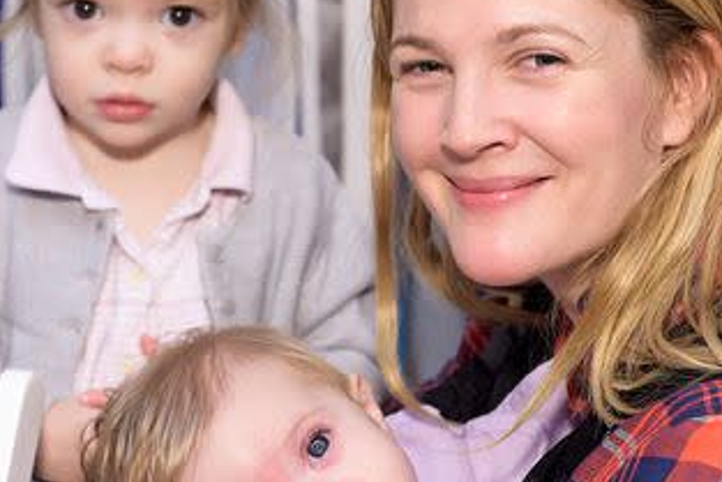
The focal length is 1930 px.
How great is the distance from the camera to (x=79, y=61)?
6.02ft

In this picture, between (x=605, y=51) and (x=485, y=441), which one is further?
(x=485, y=441)

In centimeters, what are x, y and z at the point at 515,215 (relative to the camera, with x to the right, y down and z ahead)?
(11, -2, 140)

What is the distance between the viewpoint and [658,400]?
4.08 feet

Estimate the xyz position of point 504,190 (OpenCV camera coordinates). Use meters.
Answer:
(0.10, -0.04, 1.40)

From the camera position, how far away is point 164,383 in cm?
159

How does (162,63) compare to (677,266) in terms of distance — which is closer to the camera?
(677,266)

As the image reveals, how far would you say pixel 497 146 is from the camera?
4.54ft

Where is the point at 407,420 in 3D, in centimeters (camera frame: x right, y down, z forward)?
(4, 16, 169)

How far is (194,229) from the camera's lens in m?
1.93

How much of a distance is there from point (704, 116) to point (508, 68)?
16 centimetres

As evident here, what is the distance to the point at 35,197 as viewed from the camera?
191 centimetres

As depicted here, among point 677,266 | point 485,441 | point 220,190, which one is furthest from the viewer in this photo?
point 220,190

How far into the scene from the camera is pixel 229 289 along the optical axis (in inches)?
75.6

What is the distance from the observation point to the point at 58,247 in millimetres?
1896

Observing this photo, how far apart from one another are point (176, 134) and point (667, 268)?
0.76 metres

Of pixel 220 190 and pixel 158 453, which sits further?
pixel 220 190

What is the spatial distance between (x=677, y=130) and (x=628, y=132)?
0.19 feet

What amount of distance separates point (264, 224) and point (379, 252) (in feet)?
0.95

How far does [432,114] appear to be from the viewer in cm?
143

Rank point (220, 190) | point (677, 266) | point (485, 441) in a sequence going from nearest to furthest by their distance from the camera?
point (677, 266) → point (485, 441) → point (220, 190)

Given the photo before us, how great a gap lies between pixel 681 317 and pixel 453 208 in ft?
0.71

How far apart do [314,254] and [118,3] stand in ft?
1.12
